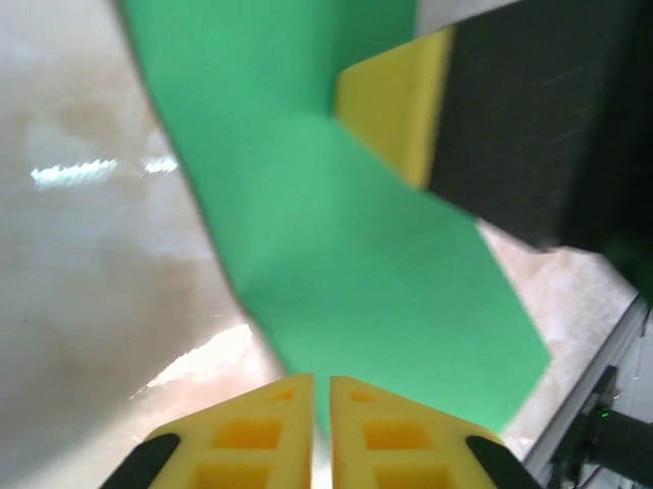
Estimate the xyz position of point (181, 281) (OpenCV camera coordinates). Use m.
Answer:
(-0.034, 0.008, 0.099)

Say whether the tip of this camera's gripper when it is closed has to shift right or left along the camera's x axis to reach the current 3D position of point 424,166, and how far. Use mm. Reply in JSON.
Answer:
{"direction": "right", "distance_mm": 22}

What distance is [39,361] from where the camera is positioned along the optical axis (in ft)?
0.267

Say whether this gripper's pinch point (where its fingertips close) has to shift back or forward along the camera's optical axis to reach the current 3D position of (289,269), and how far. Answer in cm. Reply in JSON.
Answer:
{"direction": "forward", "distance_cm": 2.7}

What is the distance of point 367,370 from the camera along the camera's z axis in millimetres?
155

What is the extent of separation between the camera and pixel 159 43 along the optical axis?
86mm

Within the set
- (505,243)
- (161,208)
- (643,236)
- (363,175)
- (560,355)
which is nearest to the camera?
(643,236)

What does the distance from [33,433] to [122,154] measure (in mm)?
61

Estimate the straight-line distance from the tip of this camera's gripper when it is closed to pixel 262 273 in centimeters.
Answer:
3.8

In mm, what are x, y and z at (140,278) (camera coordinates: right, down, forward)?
(-42, 7, 92)

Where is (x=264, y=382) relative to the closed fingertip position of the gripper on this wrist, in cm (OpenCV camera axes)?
(-1.8, 0.7, 2.9)

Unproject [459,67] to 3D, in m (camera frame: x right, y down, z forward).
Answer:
(0.027, -0.034, 0.076)

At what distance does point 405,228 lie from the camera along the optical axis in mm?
156

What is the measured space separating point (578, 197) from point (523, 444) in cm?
31.4

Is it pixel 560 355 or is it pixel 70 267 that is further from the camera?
pixel 560 355

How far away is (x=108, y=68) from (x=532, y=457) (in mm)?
420

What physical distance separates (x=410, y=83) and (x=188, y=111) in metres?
0.050

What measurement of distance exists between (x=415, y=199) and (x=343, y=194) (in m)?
0.040

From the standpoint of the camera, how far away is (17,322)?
78 millimetres

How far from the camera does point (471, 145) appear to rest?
0.081 meters

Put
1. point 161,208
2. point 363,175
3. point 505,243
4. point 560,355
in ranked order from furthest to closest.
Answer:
point 560,355, point 505,243, point 363,175, point 161,208

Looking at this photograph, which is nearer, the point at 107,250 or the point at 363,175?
the point at 107,250

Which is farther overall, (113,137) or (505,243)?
(505,243)

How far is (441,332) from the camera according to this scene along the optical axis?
7.38 inches

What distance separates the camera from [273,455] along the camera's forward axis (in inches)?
2.32

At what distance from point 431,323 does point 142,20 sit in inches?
6.04

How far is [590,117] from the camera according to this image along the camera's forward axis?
74mm
